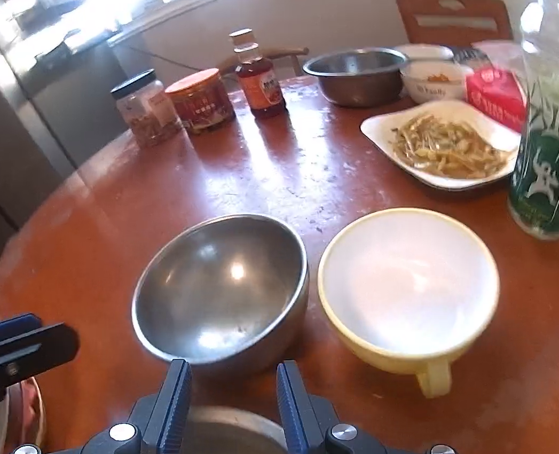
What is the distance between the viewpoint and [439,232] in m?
0.209

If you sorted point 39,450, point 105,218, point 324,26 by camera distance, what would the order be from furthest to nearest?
point 324,26 > point 105,218 > point 39,450

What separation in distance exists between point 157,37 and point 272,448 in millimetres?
1503

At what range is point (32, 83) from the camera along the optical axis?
77.0cm

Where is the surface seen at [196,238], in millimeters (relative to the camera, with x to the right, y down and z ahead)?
(-61, 8, 239)

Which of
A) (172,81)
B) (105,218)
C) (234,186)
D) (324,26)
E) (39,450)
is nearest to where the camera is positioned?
(39,450)

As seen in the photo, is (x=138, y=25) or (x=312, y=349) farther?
(x=138, y=25)

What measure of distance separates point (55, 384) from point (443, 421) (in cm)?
32.9

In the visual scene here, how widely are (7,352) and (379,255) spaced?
231 millimetres

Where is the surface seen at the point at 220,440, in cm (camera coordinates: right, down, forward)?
(-3.0, 11.5, 15.0)

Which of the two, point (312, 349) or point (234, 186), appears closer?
point (312, 349)

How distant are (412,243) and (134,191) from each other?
407mm

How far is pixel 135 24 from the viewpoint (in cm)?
114.2

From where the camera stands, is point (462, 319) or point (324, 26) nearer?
point (462, 319)

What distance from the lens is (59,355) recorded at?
11.8 centimetres

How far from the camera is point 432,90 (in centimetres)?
36.9

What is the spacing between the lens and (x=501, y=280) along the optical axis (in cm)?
20.9

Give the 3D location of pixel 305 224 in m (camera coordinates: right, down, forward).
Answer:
(0.024, -0.003, 0.308)

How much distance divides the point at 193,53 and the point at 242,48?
960mm

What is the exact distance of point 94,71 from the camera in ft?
3.481

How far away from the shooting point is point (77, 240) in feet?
1.375

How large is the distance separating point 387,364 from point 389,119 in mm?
296

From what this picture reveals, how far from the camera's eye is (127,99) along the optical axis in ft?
1.753
